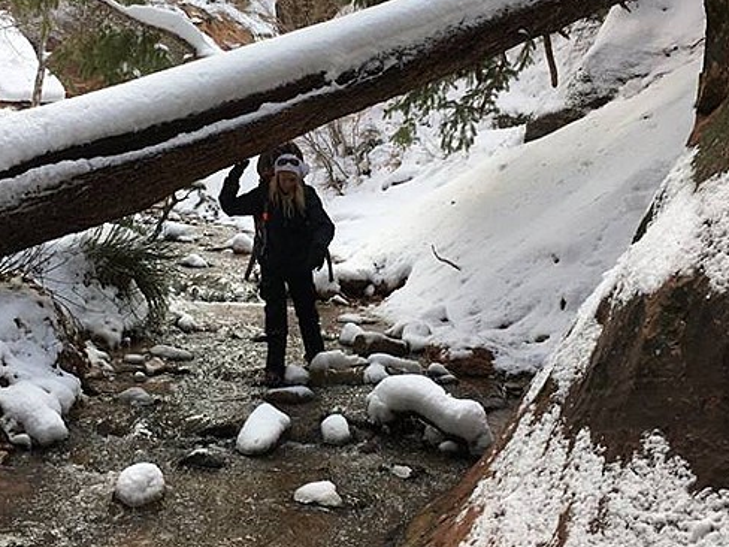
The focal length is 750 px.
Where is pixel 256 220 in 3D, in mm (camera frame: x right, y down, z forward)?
(-851, -415, 5825)

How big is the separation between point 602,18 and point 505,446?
12.7 metres

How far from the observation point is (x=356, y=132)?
66.1 feet

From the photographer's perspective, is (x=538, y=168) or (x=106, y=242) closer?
(x=106, y=242)

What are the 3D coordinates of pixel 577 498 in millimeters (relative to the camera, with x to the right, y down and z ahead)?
(543, 580, 2050)

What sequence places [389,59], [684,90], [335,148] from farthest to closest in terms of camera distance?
1. [335,148]
2. [684,90]
3. [389,59]

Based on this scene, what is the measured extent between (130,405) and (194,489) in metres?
1.32

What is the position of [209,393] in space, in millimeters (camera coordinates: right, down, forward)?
(-1033, 799, 4963)

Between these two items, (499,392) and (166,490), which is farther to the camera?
(499,392)

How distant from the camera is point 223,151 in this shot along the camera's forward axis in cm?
518

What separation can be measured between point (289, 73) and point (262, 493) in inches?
117

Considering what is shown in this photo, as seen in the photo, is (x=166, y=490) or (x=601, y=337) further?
(x=166, y=490)

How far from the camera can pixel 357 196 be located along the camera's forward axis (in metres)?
17.3

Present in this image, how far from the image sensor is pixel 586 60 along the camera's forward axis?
10.4 meters

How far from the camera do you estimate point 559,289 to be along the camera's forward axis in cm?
608

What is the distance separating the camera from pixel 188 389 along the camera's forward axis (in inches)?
198

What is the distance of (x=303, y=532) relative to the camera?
10.2ft

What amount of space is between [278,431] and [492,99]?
6277 millimetres

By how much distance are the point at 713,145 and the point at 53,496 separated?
2941 mm

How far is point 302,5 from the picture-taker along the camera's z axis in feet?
65.1

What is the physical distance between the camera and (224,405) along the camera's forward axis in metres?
4.71

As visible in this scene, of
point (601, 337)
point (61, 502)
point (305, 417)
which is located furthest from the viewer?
point (305, 417)

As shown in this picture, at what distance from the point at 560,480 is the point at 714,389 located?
1.64 ft
